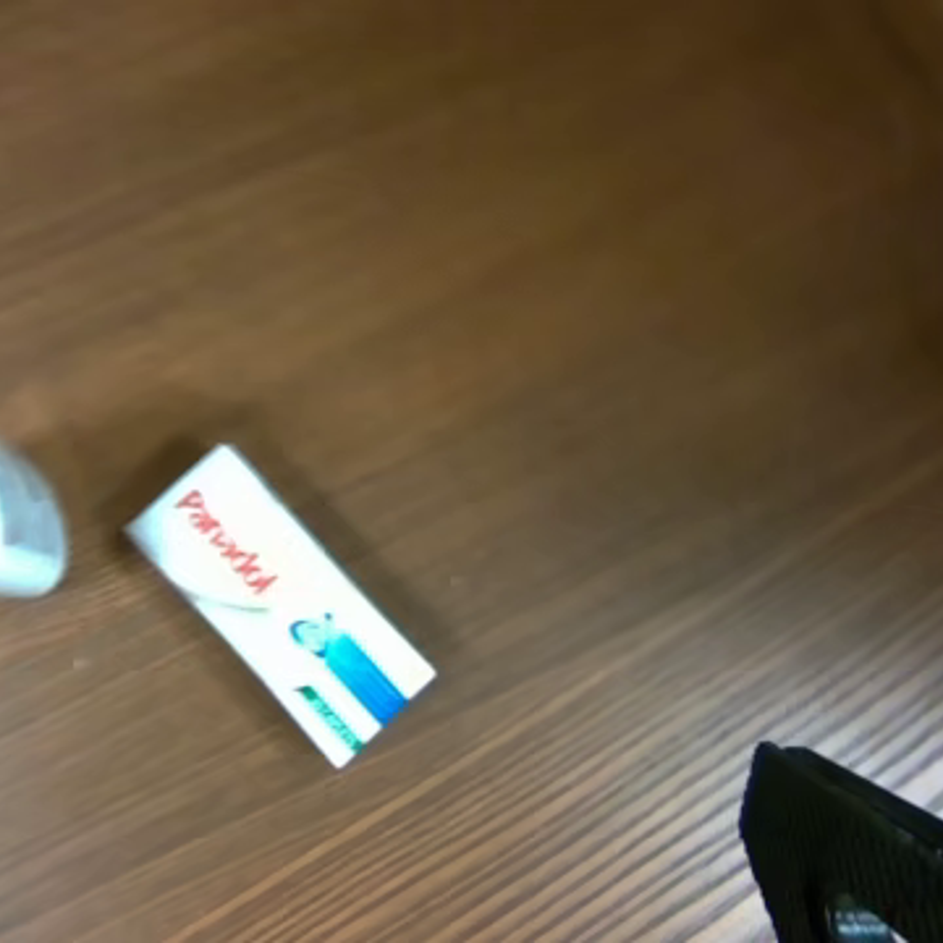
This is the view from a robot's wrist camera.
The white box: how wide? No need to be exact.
5 centimeters
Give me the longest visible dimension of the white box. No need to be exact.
12 centimeters
